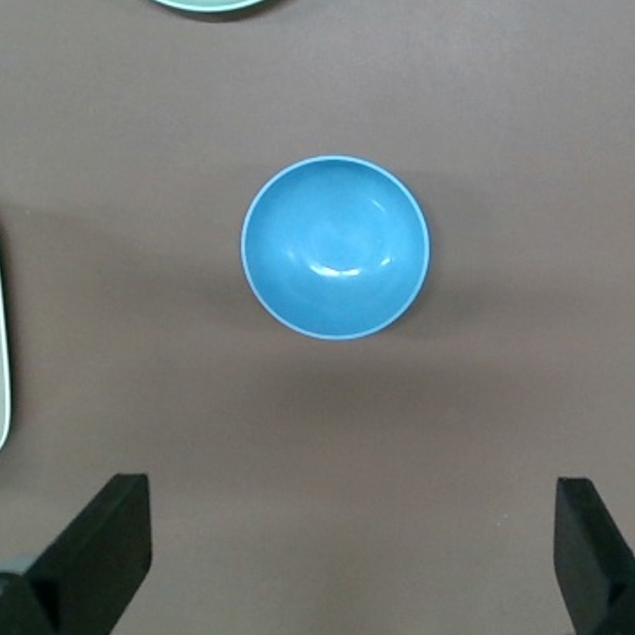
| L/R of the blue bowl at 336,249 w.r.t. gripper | left |
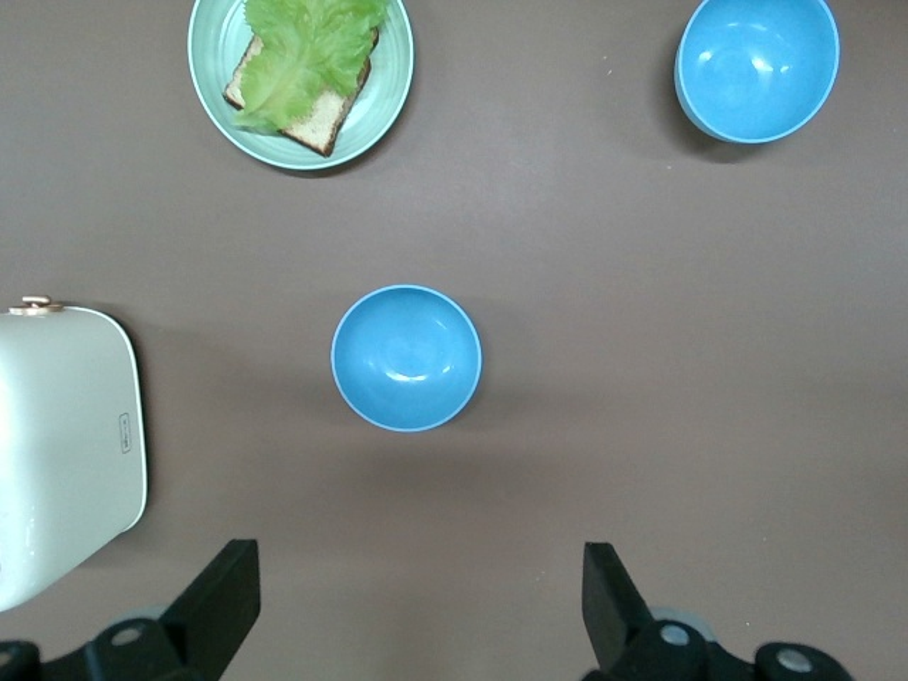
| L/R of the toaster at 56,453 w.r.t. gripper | left |
